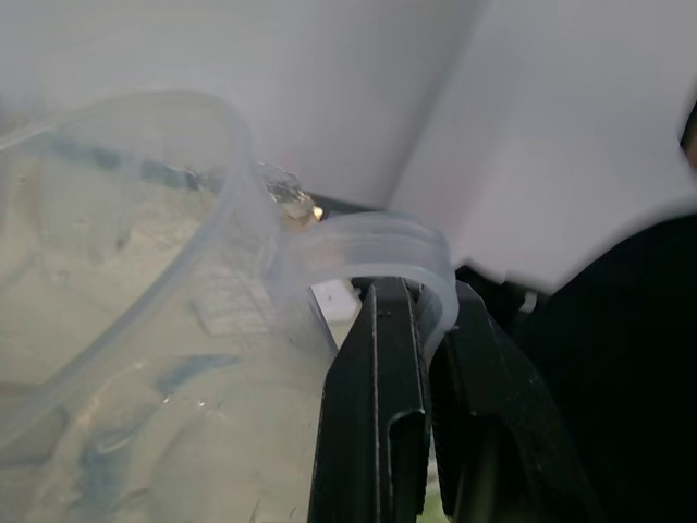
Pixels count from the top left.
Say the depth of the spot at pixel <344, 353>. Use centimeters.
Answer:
6.6 cm
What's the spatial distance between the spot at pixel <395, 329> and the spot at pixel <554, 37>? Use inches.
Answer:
37.9 in
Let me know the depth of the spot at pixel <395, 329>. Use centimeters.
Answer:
6.7 cm
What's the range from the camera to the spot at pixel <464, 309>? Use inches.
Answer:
2.9 in
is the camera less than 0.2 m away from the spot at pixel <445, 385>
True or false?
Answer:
true
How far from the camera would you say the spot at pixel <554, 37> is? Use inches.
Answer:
32.4 in
